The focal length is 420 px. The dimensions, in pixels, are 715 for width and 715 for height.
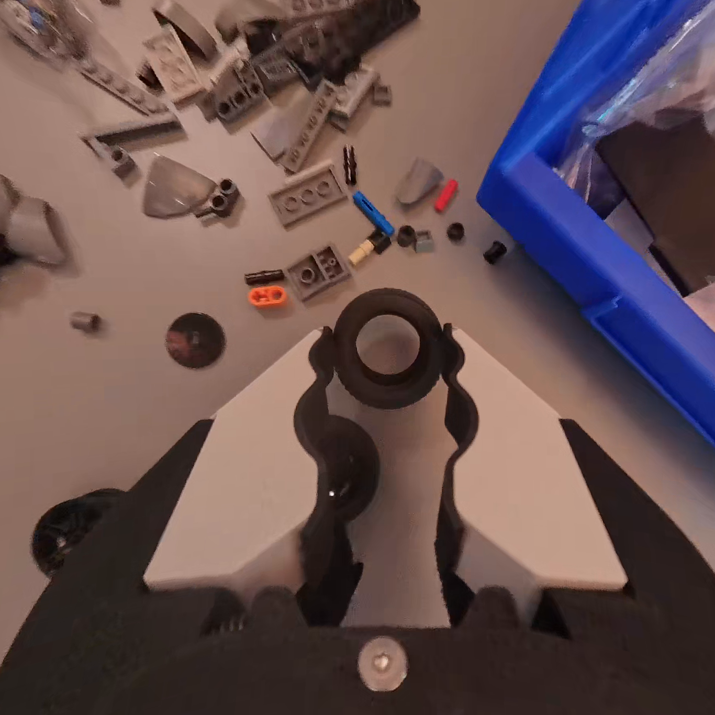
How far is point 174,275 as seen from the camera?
0.194 m

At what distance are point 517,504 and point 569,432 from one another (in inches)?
1.00

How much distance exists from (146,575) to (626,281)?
157 millimetres

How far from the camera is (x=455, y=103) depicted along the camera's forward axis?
200mm

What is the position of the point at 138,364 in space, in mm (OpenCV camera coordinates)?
(-93, 4, 190)

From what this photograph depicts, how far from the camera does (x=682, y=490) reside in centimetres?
18.1

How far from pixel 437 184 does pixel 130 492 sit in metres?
0.171

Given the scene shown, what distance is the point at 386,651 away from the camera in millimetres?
50

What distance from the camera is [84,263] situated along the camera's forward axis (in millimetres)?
194

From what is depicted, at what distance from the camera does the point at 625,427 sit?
0.184 metres

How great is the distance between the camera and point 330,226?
7.68 inches

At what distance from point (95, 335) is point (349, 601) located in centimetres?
15.8

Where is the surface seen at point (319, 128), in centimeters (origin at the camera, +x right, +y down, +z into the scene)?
(-1.5, -10.0, 19.0)

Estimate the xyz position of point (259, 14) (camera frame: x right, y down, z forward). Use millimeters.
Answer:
(-42, -150, 195)

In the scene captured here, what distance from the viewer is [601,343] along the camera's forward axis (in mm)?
189

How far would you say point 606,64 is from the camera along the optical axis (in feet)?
0.440
